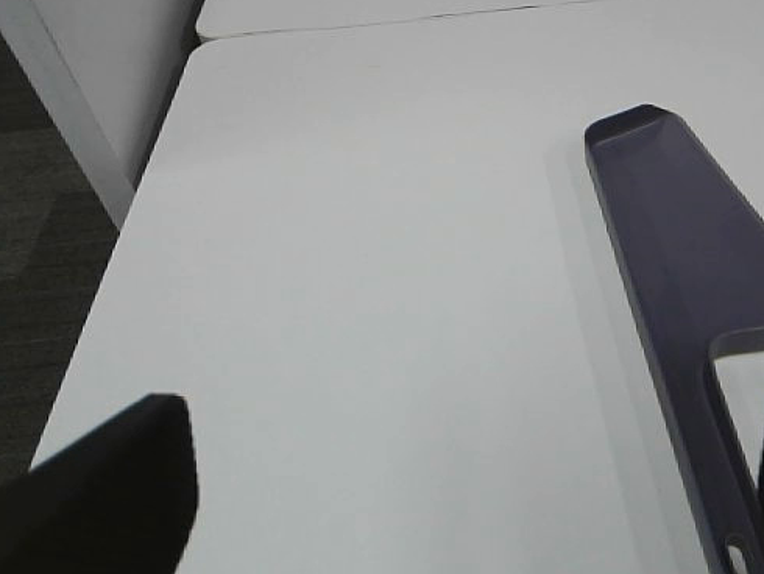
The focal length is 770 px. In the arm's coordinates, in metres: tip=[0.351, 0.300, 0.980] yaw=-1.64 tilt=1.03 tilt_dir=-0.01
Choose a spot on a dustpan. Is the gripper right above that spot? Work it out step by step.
Dustpan: pixel (693, 283)
Spot straight below the gripper: below the picture
Gap right in the picture ≈ 0.115 m
Gap up in the picture ≈ 0.223 m
Picture right, in the arm's axes = (cos(yaw), sin(yaw)) = (cos(-1.64), sin(-1.64)) = (-0.069, -0.998)
Picture up, in the arm's axes = (-sin(yaw), cos(yaw)) = (0.998, -0.069)
Move = gap right × picture right + gap up × picture up = 0.115 × (-0.069, -0.998) + 0.223 × (0.998, -0.069) = (0.215, -0.130) m
Goal = tip + move = (0.351, 0.300) + (0.215, -0.130) = (0.566, 0.170) m
Length of the move = √(0.215² + (-0.130)²) = 0.251 m
Lined up (within 0.02 m)? 0.251 ≥ 0.02, so no
